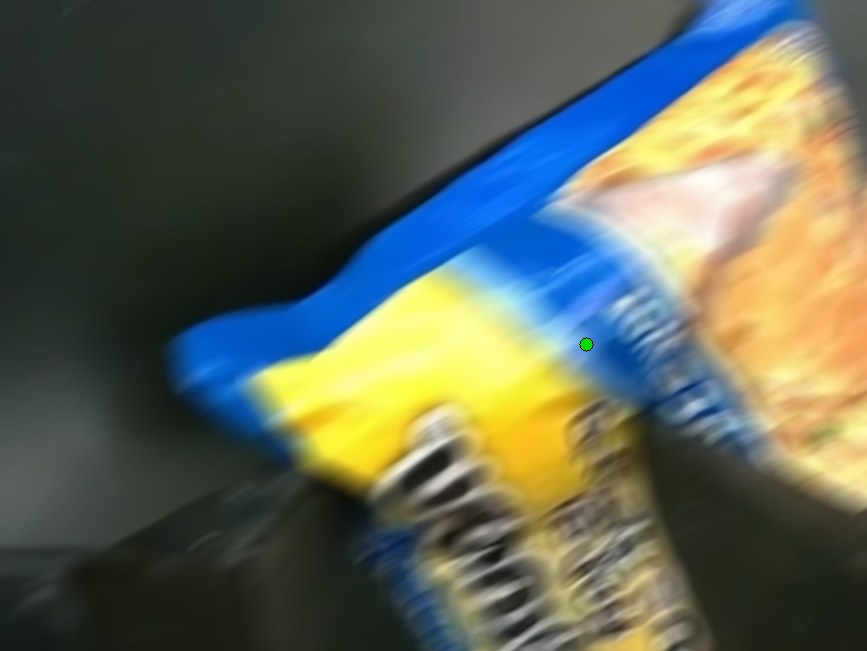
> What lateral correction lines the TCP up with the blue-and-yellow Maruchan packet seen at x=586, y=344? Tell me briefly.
About 0.9 centimetres right, I think.
